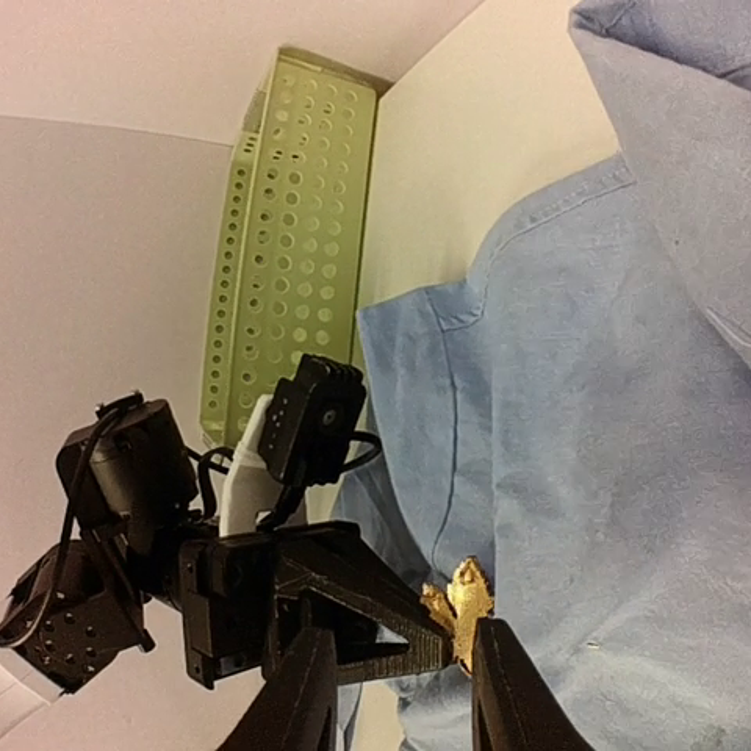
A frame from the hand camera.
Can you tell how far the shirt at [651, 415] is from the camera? 133 millimetres
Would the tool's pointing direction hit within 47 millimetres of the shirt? nope
